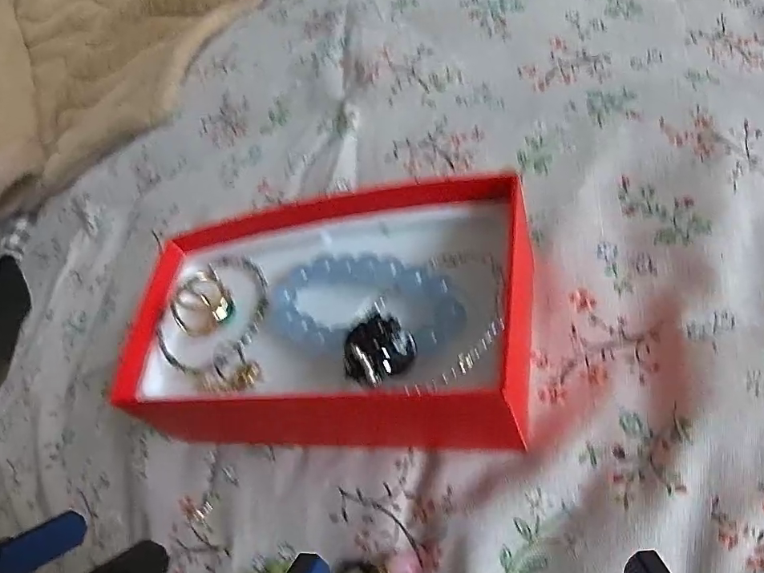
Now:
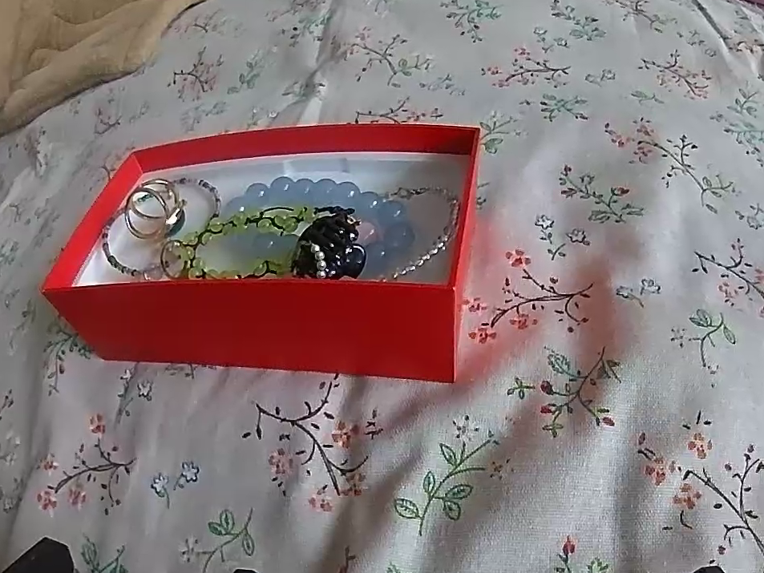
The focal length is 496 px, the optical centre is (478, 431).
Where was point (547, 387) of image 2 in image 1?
[618, 452]
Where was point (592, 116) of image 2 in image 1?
[644, 112]
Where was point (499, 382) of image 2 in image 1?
[570, 450]
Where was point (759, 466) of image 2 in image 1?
out of view
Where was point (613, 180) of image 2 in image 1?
[676, 189]
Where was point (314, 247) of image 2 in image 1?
[361, 354]
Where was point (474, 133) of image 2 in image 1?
[512, 178]
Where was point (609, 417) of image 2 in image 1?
[681, 484]
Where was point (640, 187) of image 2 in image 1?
[705, 195]
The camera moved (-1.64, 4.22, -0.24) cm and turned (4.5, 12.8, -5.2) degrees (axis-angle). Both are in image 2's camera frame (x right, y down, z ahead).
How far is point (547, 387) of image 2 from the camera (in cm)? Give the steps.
In image 1: (618, 452)
Lens distortion: small
Corrected for the turn = (618, 452) rotated by (-4.5, -12.8, 5.2) degrees = (500, 497)
Parallax in y = 497 - 387 = 110 px
Pixels from centre = 497 - 431 = 66 px
Depth = (focal length · move down - pixels from centre · move ahead) / parallax = (496 · 4.22 - 66 · (-0.24)) / 110 = (2093.12 - (-15.84)) / 110 = 2108.96 / 110 = 19.2 cm
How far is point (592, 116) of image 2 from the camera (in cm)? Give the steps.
In image 1: (644, 112)
Lens distortion: too large to triangulate
Depth by eye ≈ 25.3 cm
